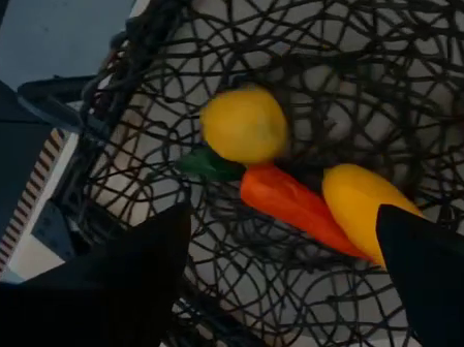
Input: how much the gripper must go left-right, up-down and front-back for touching the basket @ 340,37?
A: left by 5.4 cm, down by 6.0 cm, forward by 18.8 cm B: right by 5.4 cm, up by 6.0 cm, forward by 18.8 cm C: right by 5.4 cm, down by 6.0 cm, forward by 18.8 cm D: left by 5.4 cm, up by 6.0 cm, forward by 18.8 cm
Output: B
Input: Tell me the sideways distance I'd have to cover to line up with the carrot @ 290,204.
Output: Right by 1.5 cm.
Input: How far in front of the tool tip does the carrot @ 290,204 sit along the approach axis, ignoring sideways offset?
A: 23.8 cm B: 15.4 cm C: 36.9 cm
Output: B
Input: what sideways move puts the gripper in line with the lemon @ 244,125?
A: right by 2.2 cm B: left by 2.2 cm
Output: B
Input: The yellow pepper @ 366,204 within 40 cm of the fingers' ends?
A: Yes B: No
Output: A
Input: How far away along the pointing direction is the lemon @ 244,125 from the gripper fingertips?
A: 29.2 cm B: 58.3 cm C: 14.6 cm
Output: C
